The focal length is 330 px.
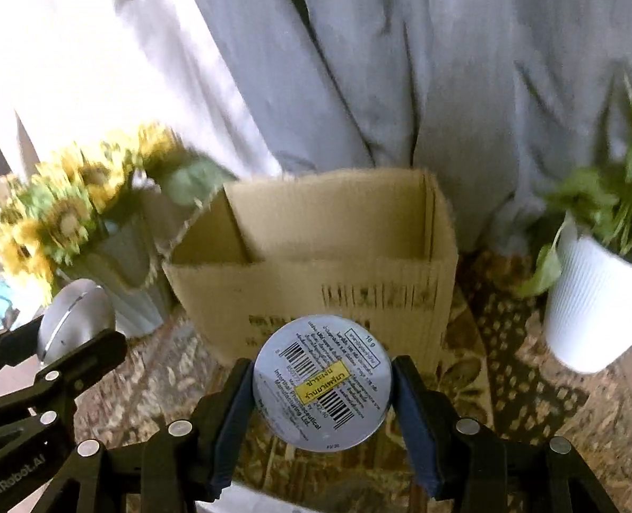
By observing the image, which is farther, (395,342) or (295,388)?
(395,342)

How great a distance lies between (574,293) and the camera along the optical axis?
22.1 cm

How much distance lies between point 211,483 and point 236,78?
0.443 metres

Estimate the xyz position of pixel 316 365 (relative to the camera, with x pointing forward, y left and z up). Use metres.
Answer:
(0.106, 0.000, -0.037)

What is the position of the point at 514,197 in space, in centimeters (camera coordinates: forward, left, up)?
(35.7, -25.2, 7.9)

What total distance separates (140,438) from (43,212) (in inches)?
10.02

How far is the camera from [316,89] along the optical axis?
0.291 m

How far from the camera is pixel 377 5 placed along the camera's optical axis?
237 mm

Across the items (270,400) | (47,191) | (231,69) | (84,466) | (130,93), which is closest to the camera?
(84,466)

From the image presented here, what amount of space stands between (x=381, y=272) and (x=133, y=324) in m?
0.347

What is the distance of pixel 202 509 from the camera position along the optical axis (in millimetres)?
210

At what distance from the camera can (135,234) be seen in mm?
338

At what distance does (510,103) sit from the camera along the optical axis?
243 millimetres

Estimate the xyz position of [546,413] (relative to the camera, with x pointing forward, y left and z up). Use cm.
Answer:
(22.8, -22.1, -14.6)

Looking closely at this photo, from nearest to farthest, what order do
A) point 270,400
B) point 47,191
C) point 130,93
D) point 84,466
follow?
point 84,466
point 270,400
point 47,191
point 130,93

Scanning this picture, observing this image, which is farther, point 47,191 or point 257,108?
point 257,108

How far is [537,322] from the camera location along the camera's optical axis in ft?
1.024

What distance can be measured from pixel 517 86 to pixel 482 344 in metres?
0.296

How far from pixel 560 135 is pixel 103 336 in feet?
1.457

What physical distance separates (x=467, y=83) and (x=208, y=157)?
0.309 metres

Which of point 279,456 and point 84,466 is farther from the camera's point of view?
point 279,456

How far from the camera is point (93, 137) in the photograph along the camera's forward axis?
0.373m

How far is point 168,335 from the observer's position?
39.8 centimetres
